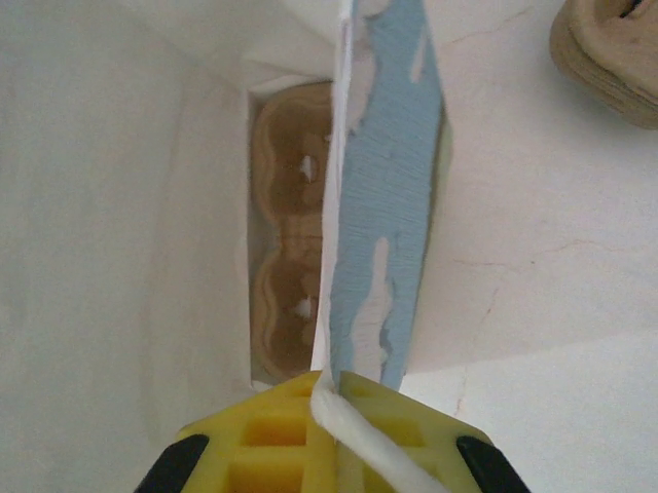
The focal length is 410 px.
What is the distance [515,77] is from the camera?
11.20 inches

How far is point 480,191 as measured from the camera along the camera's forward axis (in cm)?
29.3

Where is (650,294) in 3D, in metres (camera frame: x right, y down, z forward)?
(0.214, 0.032, 0.265)

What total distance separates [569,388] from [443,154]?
187 mm

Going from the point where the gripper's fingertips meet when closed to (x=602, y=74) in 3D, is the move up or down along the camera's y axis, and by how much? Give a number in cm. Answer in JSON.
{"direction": "up", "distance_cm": 12.3}

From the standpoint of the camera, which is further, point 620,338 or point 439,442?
point 620,338

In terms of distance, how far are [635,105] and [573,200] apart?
7.8cm

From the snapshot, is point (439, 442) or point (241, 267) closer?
point (439, 442)

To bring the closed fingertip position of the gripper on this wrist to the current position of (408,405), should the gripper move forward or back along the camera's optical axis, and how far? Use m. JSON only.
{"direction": "back", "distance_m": 0.020}

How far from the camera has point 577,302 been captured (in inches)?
10.91

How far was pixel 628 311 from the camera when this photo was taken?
268 mm

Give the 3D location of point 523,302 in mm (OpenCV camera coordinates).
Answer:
(141, 40, 287)

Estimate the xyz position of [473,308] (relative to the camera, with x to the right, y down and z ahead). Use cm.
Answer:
(10.8, 4.6, 29.7)

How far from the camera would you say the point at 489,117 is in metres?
0.29

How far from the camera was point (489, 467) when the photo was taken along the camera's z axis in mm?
56

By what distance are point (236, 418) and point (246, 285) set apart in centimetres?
27.3

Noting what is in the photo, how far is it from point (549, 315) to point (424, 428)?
25.7cm

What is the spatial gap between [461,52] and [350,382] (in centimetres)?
28.7

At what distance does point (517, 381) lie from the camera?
289 mm

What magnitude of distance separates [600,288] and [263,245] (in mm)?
247

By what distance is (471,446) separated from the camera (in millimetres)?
61

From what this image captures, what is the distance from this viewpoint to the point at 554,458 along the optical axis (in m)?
0.28

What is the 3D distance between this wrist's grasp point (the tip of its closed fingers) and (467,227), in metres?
0.23

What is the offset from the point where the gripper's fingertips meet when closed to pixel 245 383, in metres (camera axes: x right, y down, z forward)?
(-0.069, 0.080, 0.240)
